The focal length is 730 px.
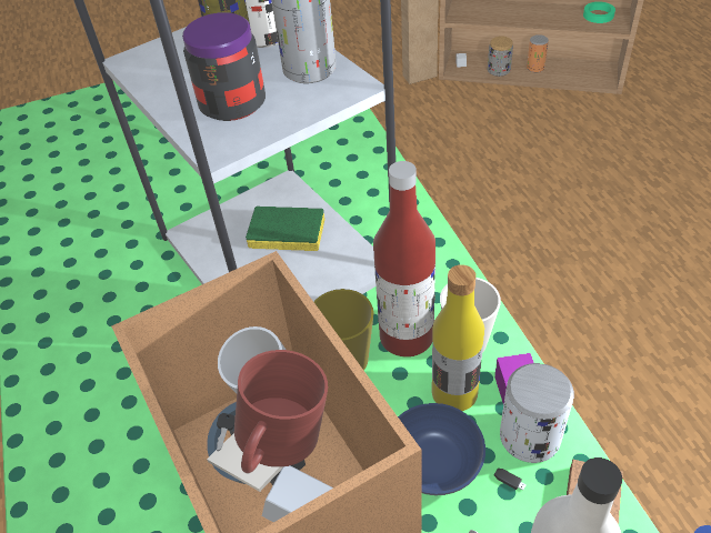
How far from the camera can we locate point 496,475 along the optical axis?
87.1cm

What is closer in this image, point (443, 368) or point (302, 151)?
point (443, 368)

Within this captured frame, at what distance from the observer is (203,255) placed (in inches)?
44.74

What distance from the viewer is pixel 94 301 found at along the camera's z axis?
110.7 centimetres

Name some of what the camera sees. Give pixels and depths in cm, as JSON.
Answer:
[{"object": "mug", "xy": [279, 395], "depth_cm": 77.9}, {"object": "key", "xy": [224, 424], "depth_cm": 83.0}, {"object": "sponge", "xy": [286, 228], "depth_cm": 113.0}, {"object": "bottle", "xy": [458, 343], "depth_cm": 83.4}]

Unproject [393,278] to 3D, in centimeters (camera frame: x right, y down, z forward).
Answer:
(4.6, 1.4, 88.5)

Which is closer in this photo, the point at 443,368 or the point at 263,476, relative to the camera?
the point at 263,476

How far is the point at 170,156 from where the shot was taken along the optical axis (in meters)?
1.33

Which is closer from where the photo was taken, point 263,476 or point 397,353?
point 263,476

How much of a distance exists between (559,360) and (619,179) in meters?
0.75

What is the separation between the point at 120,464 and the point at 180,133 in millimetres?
423

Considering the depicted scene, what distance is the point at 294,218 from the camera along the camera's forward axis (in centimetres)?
114.4

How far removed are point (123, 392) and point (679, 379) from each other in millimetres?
1404

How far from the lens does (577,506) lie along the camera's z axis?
0.58 m

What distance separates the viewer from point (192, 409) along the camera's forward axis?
3.073 feet

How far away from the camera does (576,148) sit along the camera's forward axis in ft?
8.04

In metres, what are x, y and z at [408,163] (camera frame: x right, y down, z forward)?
(0.058, -0.114, 0.810)

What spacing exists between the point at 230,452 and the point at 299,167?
0.62 m
